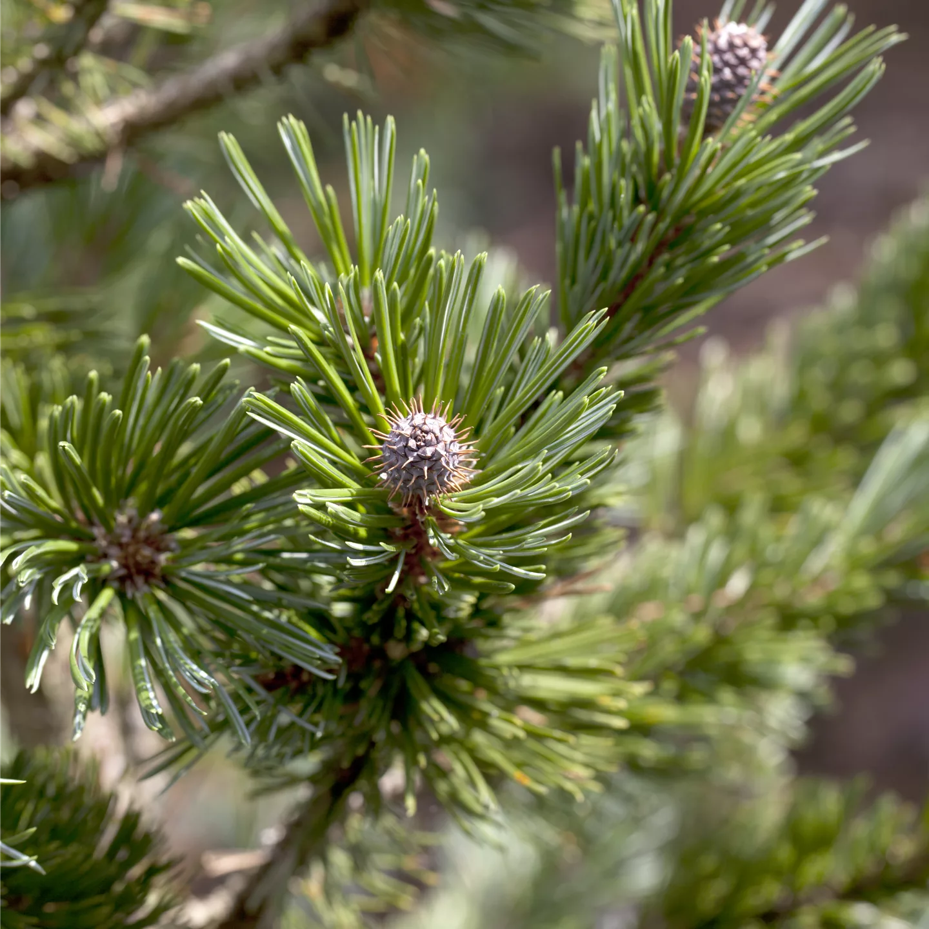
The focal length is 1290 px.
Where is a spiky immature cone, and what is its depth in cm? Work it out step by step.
Position in the image: (726, 69)
Endpoints: (704, 130), (747, 24)
Size in the image = √((747 - 704)² + (130 - 24)²) = 114 px
Real size ≈ 2.3 cm
Depth = focal length × real size / size in the image = 1290 × 2.3 / 114 = 26.0 cm
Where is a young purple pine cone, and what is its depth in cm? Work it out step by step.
Position in the image: (424, 453)
Endpoints: (418, 400), (428, 502)
Size in the image = √((428 - 418)² + (502 - 400)²) = 102 px
Real size ≈ 1.8 cm
Depth = focal length × real size / size in the image = 1290 × 1.8 / 102 = 22.8 cm
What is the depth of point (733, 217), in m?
0.262
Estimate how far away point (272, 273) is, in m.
0.251
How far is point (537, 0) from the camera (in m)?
0.351
